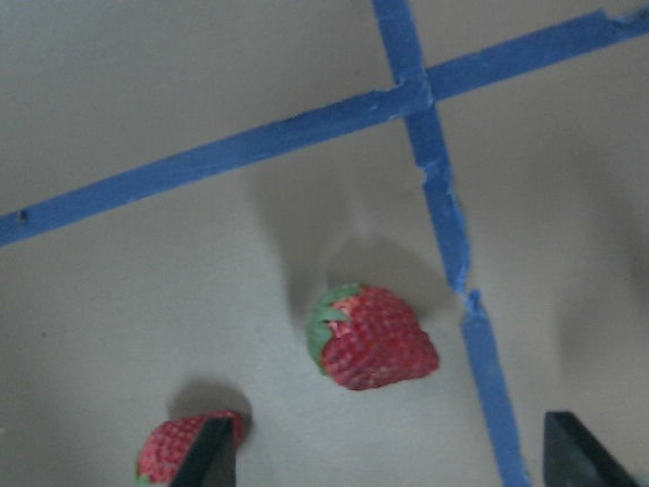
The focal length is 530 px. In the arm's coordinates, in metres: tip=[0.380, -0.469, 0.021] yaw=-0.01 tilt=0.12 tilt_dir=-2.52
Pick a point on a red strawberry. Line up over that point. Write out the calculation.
Red strawberry: pixel (368, 341)
Where the gripper would land: (387, 397)
Error right in the image ≈ -0.005 m
Error up in the image ≈ 0.031 m
Image right, in the arm's axes = (cos(yaw), sin(yaw)) = (cos(-0.01), sin(-0.01)) = (1.000, -0.010)
Image up, in the arm's axes = (-sin(yaw), cos(yaw)) = (0.010, 1.000)
Move = error right × image right + error up × image up = -0.005 × (1.000, -0.010) + 0.031 × (0.010, 1.000) = (-0.005, 0.031) m
Target = tip + move = (0.380, -0.469) + (-0.005, 0.031) = (0.375, -0.438) m
Distance to move = √((-0.005)² + 0.031²) = 0.031 m
Lined up before the move (within 0.02 m)? 0.031 ≥ 0.02, so no
